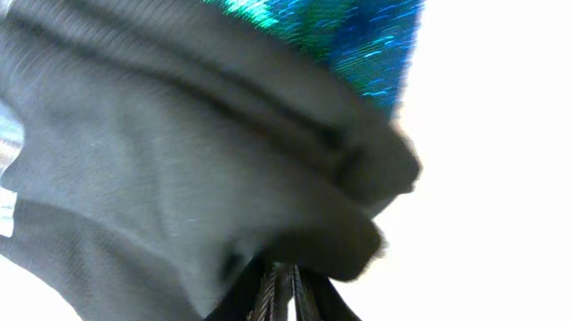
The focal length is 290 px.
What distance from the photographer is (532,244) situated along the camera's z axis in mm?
130

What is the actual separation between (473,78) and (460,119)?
1.8cm

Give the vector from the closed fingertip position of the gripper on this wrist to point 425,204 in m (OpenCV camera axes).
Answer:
(0.069, -0.013, 0.044)

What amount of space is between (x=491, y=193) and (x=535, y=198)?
17 millimetres

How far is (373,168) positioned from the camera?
131 millimetres

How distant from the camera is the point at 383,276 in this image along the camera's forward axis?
15.8cm

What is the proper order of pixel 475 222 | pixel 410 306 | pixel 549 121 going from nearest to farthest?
pixel 549 121
pixel 475 222
pixel 410 306

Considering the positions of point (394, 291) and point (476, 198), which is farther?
point (394, 291)

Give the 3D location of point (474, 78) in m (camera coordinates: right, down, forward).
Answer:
(0.078, -0.033, 0.117)

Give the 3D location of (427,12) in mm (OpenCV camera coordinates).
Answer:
(59, -59, 116)

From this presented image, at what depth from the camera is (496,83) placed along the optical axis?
4.54 inches

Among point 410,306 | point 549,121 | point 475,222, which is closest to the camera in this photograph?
point 549,121

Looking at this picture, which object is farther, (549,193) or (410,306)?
(410,306)

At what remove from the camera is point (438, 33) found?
4.59 inches

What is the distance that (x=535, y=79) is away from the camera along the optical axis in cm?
11.1

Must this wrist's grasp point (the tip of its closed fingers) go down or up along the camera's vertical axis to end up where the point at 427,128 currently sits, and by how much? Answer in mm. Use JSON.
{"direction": "up", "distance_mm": 48}

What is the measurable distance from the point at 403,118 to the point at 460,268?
8.2 centimetres

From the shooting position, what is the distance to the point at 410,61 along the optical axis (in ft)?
0.401

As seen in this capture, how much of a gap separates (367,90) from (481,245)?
0.304 ft

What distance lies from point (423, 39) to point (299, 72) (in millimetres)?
53

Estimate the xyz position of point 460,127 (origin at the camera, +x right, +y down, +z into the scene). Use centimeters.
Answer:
(7.7, -1.4, 12.4)

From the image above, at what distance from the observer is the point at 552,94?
0.111 meters

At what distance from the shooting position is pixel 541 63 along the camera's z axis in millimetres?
110

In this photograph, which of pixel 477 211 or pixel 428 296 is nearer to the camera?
pixel 477 211

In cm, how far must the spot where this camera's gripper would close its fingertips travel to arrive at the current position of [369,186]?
6.0

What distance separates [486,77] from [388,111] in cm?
3.9
